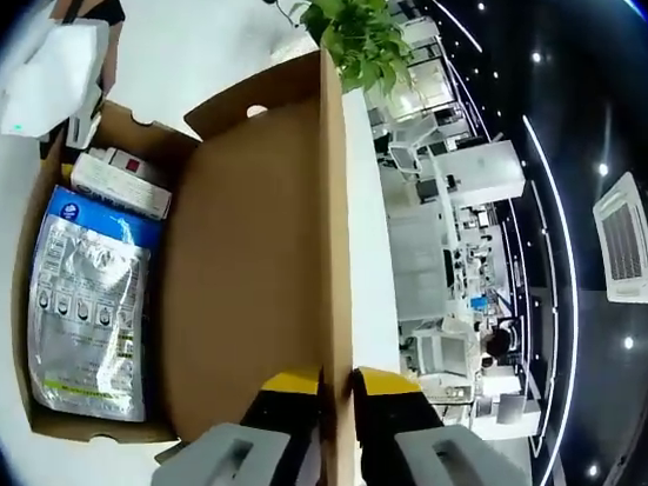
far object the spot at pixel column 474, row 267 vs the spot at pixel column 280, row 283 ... The spot at pixel column 474, row 267.
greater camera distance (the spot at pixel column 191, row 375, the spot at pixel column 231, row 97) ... The spot at pixel column 231, row 97.
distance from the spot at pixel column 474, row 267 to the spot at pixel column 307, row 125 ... 203.9in.
